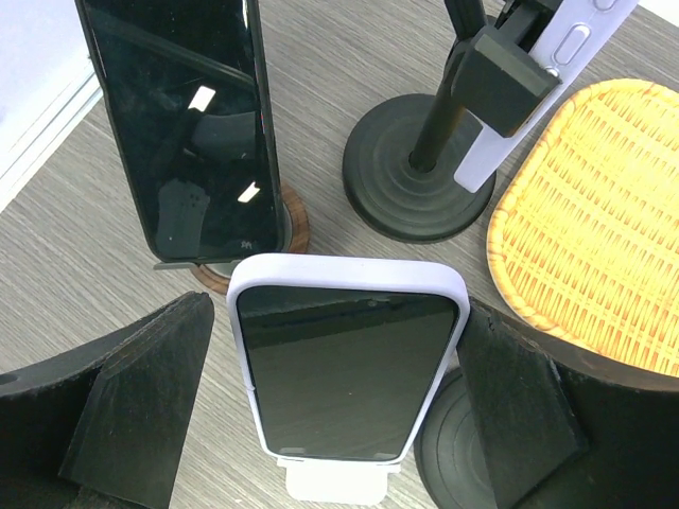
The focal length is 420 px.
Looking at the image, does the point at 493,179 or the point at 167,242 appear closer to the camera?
the point at 167,242

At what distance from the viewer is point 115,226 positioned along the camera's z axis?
30.6cm

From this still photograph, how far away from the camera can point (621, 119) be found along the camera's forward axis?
0.298 meters

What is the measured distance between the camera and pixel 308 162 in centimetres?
31.3

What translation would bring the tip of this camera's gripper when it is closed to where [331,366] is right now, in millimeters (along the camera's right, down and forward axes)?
(0, 22, 2)

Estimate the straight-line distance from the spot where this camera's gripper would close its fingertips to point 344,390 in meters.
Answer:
0.038

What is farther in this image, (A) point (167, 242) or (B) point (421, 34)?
(B) point (421, 34)

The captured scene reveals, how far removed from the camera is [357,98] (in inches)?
12.64

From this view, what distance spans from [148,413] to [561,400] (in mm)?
92

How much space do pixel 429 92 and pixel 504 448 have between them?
27.9cm

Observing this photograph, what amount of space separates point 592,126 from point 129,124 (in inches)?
11.84

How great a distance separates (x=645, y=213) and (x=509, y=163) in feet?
0.333

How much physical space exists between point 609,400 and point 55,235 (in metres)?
0.351

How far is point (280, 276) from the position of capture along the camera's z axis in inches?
4.74

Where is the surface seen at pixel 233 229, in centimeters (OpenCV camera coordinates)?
(-5.5, -1.4, 21.7)

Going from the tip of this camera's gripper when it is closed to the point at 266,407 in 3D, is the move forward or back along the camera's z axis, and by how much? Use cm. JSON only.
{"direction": "forward", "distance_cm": 2.8}

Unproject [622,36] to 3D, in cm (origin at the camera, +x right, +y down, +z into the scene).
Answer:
(22.5, -17.6, 32.8)

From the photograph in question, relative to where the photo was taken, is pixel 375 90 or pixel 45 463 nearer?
pixel 45 463

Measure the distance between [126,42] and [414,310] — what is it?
0.165 metres

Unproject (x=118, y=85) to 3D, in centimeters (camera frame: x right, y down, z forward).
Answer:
(-9.9, -7.7, 18.4)

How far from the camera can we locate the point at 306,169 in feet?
1.024

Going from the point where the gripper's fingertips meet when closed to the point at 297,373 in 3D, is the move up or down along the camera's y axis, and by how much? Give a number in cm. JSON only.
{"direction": "down", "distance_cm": 2.5}

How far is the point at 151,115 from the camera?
191 millimetres

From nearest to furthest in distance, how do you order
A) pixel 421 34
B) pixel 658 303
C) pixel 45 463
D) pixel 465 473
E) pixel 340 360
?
1. pixel 45 463
2. pixel 340 360
3. pixel 465 473
4. pixel 658 303
5. pixel 421 34

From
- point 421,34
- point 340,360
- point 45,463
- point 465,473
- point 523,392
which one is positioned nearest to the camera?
point 45,463

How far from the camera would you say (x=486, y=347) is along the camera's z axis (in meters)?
0.119

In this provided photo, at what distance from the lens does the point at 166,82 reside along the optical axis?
18.4cm
